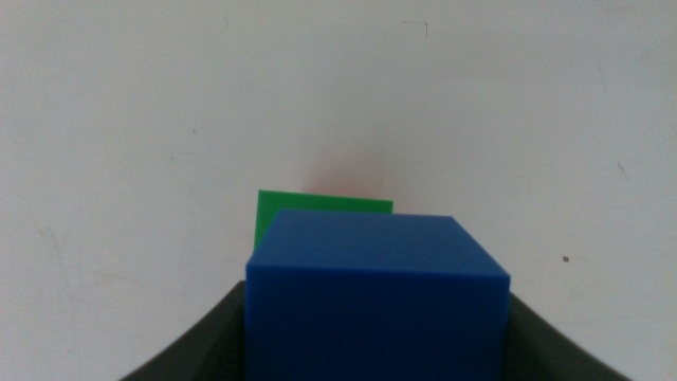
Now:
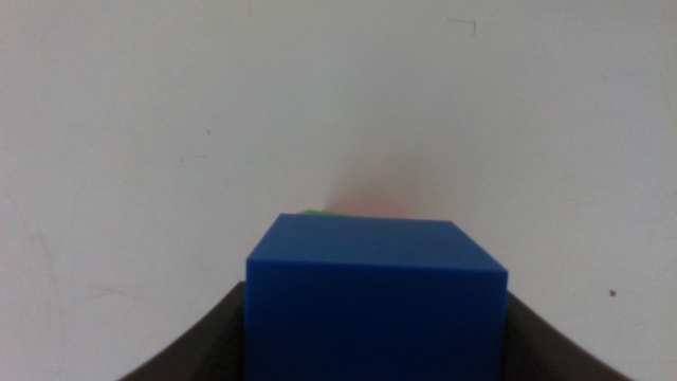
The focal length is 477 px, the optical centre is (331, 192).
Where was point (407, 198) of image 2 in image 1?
[375, 182]
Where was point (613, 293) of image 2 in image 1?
[566, 259]
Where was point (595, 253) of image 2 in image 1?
[546, 223]
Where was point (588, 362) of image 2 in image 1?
on the gripper
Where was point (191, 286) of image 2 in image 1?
[185, 269]
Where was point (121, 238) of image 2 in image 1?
[121, 230]
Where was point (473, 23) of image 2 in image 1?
[426, 24]
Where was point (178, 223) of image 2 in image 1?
[171, 214]
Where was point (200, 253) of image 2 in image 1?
[191, 240]
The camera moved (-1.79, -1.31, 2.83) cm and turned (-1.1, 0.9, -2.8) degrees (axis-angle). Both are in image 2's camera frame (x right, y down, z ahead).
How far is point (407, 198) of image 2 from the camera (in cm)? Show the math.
In image 1: (375, 182)
Lens distortion: small
Corrected for the turn = (375, 182) rotated by (1.1, -0.9, 2.8) degrees = (368, 175)
Parallax in x = 368 - 407 = -39 px
Pixels from centre = 368 - 331 = 37 px
Depth = (focal length * move right - pixels from centre * move ahead) / parallax = (477 * (-1.79) - 37 * 2.83) / (-39) = (-853.83 - 104.71) / (-39) = -958.54 / (-39) = 24.6 cm
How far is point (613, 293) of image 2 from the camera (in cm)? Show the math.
In image 1: (566, 259)
Lens distortion: small
Corrected for the turn = (566, 259) rotated by (1.1, -0.9, 2.8) degrees = (553, 260)
Parallax in x = 553 - 613 = -60 px
Pixels from centre = 553 - 331 = 222 px
Depth = (focal length * move right - pixels from centre * move ahead) / parallax = (477 * (-1.79) - 222 * 2.83) / (-60) = (-853.83 - 628.26) / (-60) = -1482.09 / (-60) = 24.7 cm
